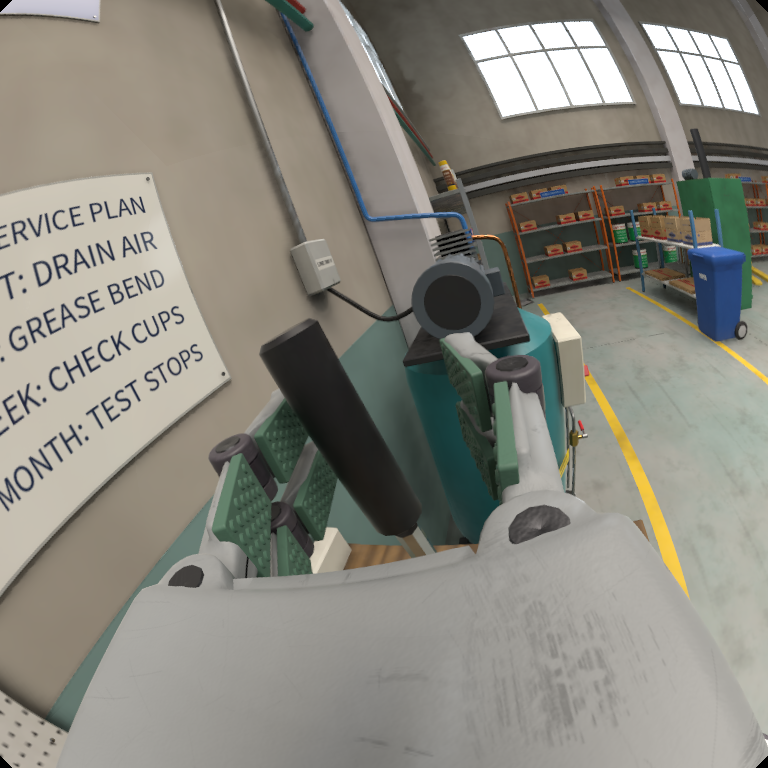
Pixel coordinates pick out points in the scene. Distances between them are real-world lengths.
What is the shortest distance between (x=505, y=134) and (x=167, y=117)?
19.636ft

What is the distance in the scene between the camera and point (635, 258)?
13.699ft

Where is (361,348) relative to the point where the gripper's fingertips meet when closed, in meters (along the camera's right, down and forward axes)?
(-0.076, -0.137, 0.945)

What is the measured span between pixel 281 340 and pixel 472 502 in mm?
1087

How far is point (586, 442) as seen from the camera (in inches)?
70.83

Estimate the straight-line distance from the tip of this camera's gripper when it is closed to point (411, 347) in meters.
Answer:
0.706

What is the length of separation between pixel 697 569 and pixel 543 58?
7262 mm

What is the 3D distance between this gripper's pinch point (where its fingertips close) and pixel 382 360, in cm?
109.9

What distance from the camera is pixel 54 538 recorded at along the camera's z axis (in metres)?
0.205

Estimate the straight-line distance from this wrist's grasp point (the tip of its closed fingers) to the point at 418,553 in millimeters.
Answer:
61

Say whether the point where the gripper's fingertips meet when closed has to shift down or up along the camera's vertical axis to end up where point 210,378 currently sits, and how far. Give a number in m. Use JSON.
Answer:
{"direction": "up", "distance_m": 0.027}

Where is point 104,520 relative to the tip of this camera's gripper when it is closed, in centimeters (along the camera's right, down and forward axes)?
(-36.2, 15.8, 15.1)

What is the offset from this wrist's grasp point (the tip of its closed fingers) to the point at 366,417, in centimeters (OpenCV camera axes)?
(-0.7, -0.7, -1.7)

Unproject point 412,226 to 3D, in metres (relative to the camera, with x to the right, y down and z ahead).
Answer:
(0.121, -0.671, 1.258)

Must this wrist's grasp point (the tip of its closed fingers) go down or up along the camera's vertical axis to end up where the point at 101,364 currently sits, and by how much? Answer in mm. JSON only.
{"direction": "up", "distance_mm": 44}

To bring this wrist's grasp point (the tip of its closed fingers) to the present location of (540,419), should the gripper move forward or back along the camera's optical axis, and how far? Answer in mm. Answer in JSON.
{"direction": "back", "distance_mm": 63}

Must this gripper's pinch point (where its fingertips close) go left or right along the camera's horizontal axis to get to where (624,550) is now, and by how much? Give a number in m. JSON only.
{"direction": "right", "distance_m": 0.025}

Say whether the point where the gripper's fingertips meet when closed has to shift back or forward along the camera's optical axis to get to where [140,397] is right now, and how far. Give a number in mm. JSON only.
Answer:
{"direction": "forward", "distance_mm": 240}

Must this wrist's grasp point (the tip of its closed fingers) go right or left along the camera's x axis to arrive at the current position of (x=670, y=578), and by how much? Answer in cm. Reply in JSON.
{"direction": "right", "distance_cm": 2.9}

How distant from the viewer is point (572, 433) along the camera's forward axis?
1.058m
